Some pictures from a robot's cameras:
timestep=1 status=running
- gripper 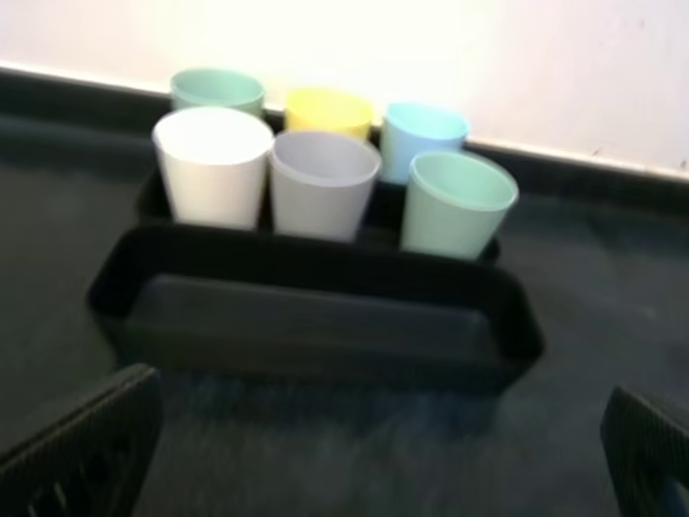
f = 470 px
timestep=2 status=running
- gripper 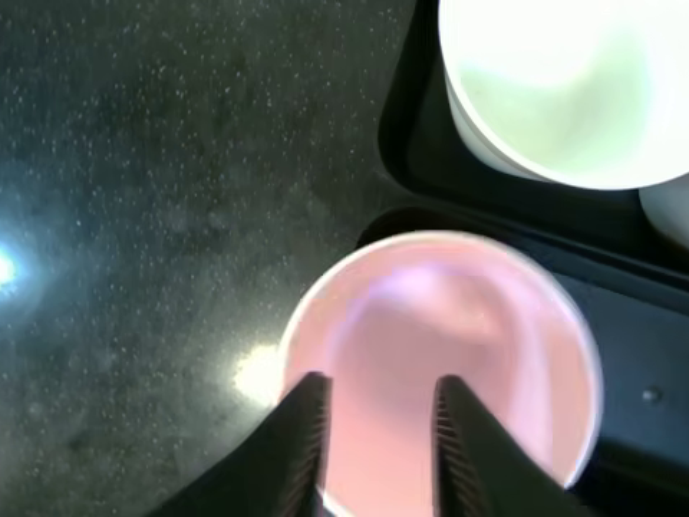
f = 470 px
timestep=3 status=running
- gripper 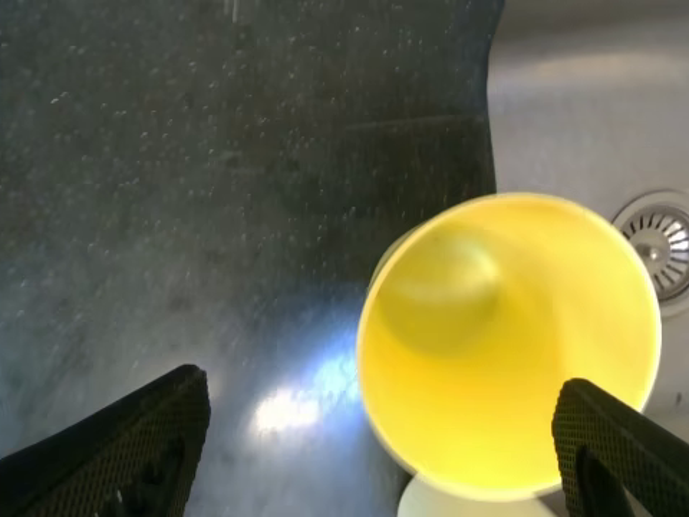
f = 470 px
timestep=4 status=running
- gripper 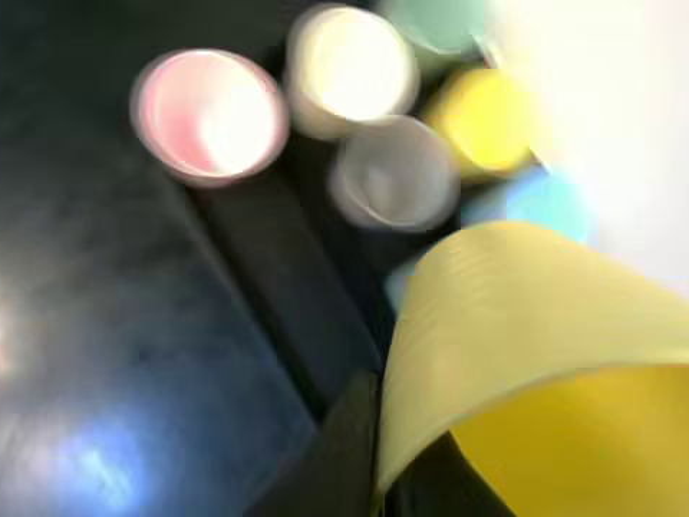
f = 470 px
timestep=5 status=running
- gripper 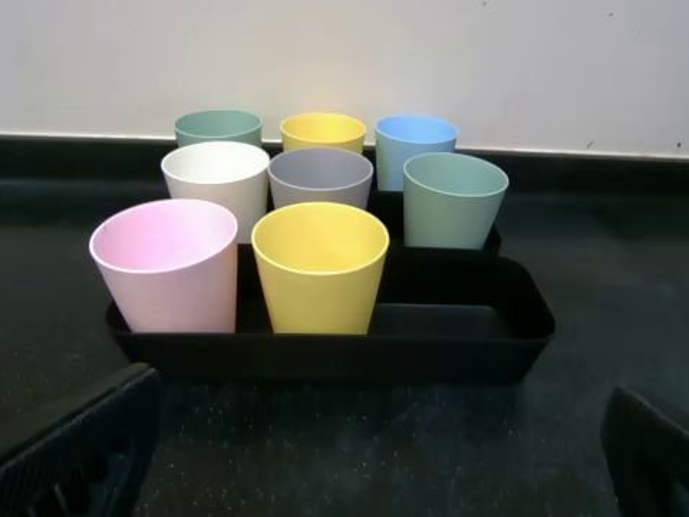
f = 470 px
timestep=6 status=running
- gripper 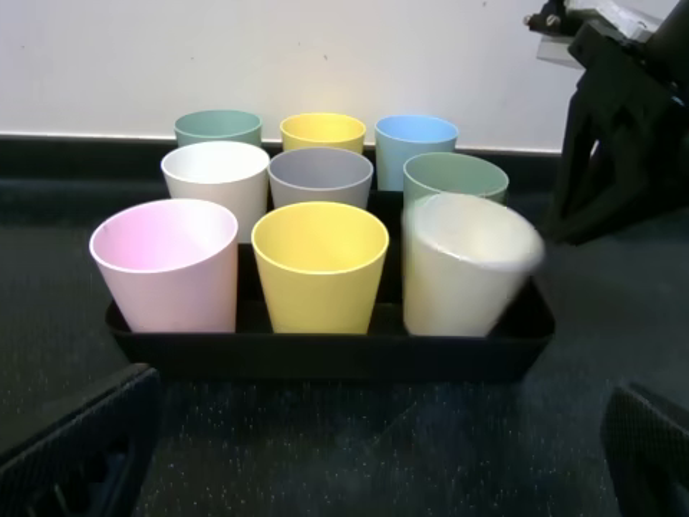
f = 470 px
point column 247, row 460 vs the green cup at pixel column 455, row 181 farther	the green cup at pixel column 455, row 181
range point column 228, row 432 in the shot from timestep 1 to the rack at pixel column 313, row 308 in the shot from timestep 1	0.107 meters
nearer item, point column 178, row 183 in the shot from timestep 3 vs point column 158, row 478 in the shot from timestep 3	point column 158, row 478 in the shot from timestep 3
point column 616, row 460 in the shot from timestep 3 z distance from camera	0.065 meters
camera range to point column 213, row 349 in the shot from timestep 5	0.264 meters
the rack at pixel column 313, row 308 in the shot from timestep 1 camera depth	0.329 meters
